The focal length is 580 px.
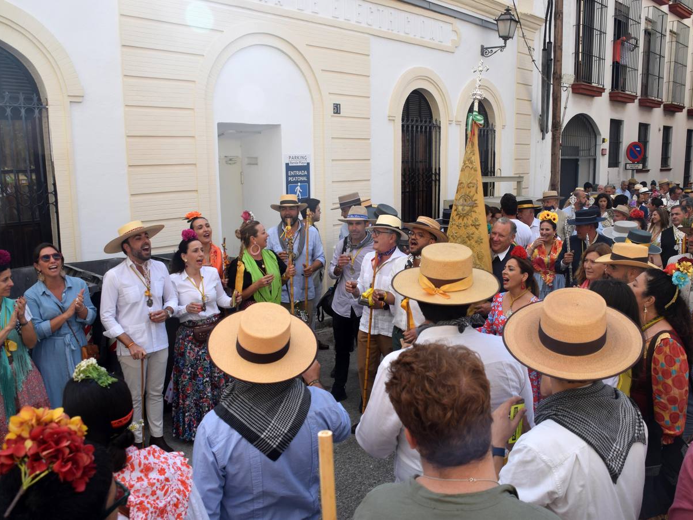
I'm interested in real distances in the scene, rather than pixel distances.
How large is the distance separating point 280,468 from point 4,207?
5259 mm

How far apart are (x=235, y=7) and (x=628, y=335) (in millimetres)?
6902

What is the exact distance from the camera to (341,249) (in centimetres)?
622

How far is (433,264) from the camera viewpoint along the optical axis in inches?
114

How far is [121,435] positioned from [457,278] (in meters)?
1.67

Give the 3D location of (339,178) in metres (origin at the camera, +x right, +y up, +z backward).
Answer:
(-0.10, 1.29, -9.14)

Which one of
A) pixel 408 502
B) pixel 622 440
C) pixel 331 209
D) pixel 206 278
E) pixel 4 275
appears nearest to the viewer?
pixel 408 502

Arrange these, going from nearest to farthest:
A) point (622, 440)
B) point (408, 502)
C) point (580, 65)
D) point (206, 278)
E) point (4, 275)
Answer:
point (408, 502) → point (622, 440) → point (4, 275) → point (206, 278) → point (580, 65)

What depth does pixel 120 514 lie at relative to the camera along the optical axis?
1912mm

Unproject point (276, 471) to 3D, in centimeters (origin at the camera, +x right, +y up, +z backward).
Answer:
(-28, -83, -227)

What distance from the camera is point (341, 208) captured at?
27.6 feet

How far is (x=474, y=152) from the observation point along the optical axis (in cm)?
602

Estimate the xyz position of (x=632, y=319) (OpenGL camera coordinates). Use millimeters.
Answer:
(1454, -301, -2896)

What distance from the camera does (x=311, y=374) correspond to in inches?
105

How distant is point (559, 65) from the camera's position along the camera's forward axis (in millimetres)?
13030

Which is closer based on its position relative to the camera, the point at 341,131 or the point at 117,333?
the point at 117,333

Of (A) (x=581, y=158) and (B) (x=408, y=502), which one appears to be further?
(A) (x=581, y=158)

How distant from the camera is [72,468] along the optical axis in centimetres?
153

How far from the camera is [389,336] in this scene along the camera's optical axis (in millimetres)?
5142

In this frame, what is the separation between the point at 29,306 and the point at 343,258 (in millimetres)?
2853

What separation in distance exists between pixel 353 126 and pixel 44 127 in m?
4.56

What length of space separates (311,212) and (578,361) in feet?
18.2
